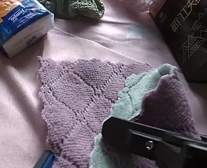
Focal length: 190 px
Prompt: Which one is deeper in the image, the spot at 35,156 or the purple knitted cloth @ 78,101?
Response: The purple knitted cloth @ 78,101.

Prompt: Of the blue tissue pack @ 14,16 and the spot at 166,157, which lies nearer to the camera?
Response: The spot at 166,157.

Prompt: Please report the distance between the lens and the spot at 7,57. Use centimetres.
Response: ~14.5 cm.

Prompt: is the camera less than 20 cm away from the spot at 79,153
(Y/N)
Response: Y.

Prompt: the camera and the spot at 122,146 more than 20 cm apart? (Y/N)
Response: N.

